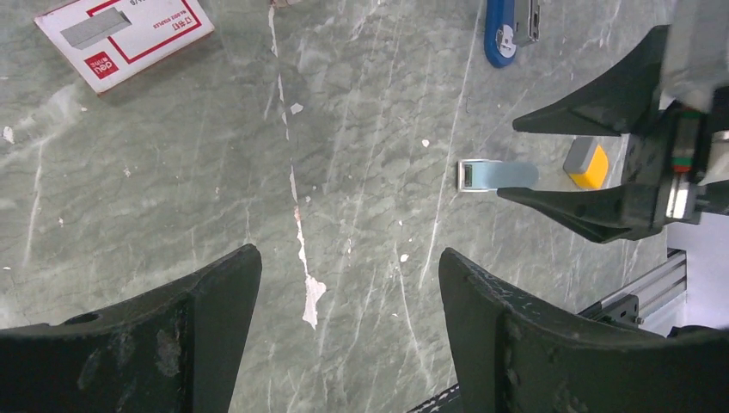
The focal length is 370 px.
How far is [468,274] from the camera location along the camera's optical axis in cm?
11.0

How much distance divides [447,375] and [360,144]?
224 millimetres

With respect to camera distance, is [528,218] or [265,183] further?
[528,218]

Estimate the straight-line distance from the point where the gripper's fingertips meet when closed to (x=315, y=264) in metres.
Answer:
0.116

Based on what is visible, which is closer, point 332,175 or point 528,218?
point 332,175

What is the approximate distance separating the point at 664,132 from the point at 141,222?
276mm

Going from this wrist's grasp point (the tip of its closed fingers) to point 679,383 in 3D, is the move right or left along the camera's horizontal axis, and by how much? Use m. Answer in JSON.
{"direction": "right", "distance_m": 0.041}

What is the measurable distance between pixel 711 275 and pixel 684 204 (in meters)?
0.601

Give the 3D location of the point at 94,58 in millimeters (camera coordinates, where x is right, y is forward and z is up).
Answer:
(-128, 174, 71)

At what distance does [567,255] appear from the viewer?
427mm

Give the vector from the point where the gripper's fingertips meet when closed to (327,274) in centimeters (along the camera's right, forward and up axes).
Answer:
(-2.0, 11.6, -3.0)

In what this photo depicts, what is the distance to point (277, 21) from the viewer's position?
234 millimetres

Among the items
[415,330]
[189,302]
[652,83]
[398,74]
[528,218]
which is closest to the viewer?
[189,302]

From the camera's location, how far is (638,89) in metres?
0.205

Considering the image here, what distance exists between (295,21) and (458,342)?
0.217 m

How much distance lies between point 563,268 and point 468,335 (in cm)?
37.6

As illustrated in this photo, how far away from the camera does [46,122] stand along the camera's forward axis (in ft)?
0.585

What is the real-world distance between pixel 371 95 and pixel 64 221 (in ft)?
0.661

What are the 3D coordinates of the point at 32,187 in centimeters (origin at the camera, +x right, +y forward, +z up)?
(-16.0, 17.7, 1.0)

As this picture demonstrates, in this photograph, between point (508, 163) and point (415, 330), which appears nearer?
point (415, 330)

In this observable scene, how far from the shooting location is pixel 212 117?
21.8 centimetres

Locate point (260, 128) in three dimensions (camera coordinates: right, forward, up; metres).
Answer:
(-0.065, 0.233, 0.050)

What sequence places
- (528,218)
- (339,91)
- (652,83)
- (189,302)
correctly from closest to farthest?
(189,302)
(652,83)
(339,91)
(528,218)

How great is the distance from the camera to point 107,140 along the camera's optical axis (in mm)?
192

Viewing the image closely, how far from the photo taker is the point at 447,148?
317 millimetres

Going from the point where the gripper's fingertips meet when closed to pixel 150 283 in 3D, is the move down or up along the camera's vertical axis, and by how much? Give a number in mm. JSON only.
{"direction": "down", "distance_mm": 24}

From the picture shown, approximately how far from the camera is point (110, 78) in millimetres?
178
